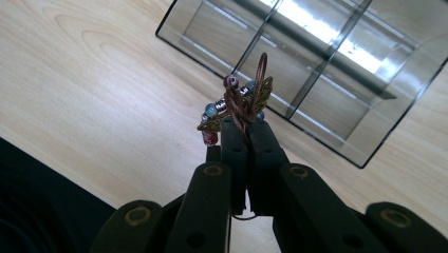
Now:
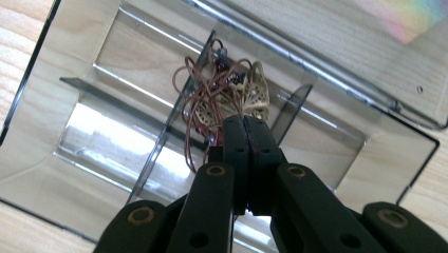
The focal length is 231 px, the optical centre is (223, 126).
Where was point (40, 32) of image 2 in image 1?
out of view
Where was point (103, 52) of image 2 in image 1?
out of view
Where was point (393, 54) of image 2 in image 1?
out of view
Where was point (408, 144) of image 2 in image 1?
out of view
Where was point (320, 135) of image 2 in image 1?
[378, 42]
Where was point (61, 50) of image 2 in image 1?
out of view
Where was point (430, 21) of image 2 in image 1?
out of view
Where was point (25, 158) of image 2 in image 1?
[156, 45]
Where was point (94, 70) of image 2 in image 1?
out of view
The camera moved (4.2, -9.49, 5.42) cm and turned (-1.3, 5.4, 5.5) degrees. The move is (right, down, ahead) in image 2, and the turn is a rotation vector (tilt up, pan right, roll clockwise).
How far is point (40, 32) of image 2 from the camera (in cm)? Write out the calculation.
In image 1: out of view, so can't triangulate
Depth by eye ≈ 14.0 cm
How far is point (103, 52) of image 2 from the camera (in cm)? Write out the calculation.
In image 1: out of view, so can't triangulate
Depth by eye ≈ 14.2 cm
